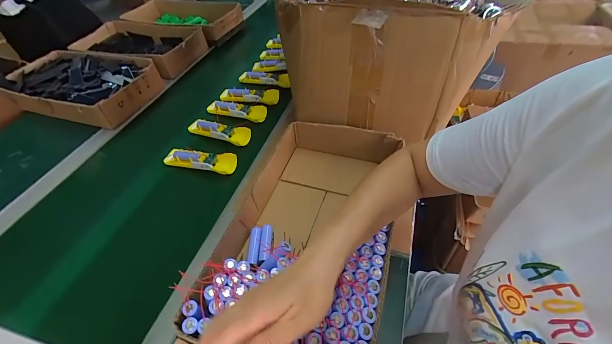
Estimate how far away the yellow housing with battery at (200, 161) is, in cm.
65.6
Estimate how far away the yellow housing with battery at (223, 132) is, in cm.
72.2
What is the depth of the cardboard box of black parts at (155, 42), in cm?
100.8
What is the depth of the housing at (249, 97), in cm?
80.9
